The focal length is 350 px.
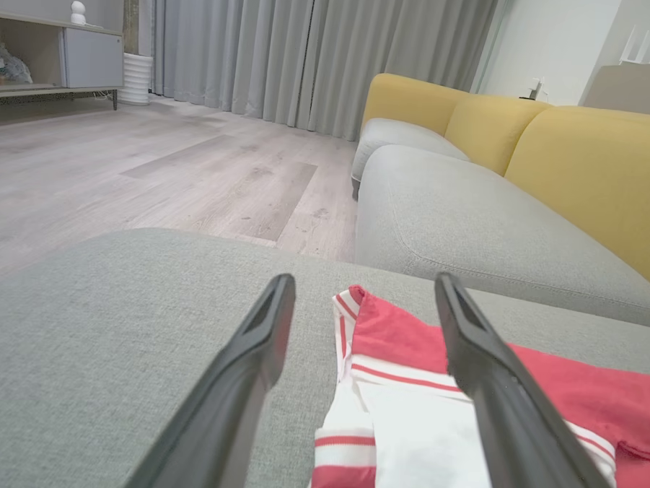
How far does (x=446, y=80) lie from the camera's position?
3312 mm

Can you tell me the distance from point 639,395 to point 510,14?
3329mm

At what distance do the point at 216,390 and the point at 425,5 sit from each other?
3.815 metres

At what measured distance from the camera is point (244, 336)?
0.082 meters

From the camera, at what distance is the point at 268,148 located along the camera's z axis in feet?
8.244

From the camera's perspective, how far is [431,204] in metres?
0.732

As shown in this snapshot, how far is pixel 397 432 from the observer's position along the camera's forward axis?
18.1 cm

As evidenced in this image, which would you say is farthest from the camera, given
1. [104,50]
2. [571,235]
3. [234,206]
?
[104,50]

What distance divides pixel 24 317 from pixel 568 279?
68.3 cm

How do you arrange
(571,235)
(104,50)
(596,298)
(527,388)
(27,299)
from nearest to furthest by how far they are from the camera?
1. (527,388)
2. (27,299)
3. (596,298)
4. (571,235)
5. (104,50)

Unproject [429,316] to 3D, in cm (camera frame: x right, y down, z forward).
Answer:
(9.5, 6.6, 31.1)

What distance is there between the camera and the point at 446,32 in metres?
3.156

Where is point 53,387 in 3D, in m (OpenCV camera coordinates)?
(-0.149, 0.079, 0.201)

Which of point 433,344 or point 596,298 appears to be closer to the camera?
point 433,344

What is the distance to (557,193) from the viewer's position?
107.4cm

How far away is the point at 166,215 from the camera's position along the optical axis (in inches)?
49.87

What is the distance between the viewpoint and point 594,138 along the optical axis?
37.99 inches

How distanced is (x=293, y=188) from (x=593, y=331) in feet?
5.192

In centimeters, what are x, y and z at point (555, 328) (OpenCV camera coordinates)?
(23.7, 8.7, 33.4)

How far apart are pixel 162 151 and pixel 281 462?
202.1cm

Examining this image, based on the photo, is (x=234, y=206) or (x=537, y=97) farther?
(x=537, y=97)

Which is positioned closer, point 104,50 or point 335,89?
point 104,50

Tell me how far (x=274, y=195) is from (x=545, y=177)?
111.7cm
